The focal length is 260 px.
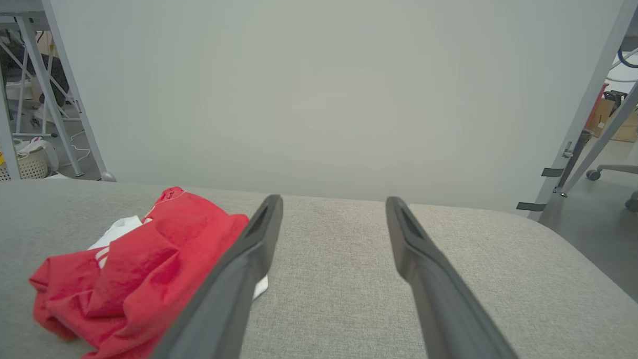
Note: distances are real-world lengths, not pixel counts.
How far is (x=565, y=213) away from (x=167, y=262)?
5.556 feet

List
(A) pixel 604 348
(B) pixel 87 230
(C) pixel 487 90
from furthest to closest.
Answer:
(C) pixel 487 90 > (B) pixel 87 230 > (A) pixel 604 348

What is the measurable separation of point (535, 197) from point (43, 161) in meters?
1.804

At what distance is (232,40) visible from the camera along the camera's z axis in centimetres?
50.4

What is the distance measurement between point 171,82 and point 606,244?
1.662 metres

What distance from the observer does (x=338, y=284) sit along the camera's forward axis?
0.841ft

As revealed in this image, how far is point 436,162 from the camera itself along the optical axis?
1.775 ft

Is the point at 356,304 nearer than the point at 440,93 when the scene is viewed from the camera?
Yes

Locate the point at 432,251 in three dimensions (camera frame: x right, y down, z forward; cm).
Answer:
(3.4, 2.2, 7.7)

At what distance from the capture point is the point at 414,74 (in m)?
0.475

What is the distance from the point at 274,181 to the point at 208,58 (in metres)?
0.298

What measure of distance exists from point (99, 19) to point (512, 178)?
936mm

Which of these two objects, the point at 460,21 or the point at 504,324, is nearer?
the point at 504,324

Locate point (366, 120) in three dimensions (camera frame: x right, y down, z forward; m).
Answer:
(0.096, -0.120, 0.527)

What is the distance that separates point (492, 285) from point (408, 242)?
0.259 metres

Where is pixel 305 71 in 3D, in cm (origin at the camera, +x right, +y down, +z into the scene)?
(-2.6, -21.1, 50.6)

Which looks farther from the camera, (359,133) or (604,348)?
(359,133)

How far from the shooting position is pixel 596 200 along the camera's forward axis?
1.332 metres

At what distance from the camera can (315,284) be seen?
255 mm

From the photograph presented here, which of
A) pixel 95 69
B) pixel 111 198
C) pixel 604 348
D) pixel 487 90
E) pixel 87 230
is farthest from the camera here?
pixel 95 69

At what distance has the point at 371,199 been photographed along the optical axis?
1.987ft

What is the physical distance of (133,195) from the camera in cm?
40.4

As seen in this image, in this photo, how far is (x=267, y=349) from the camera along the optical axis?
0.651ft
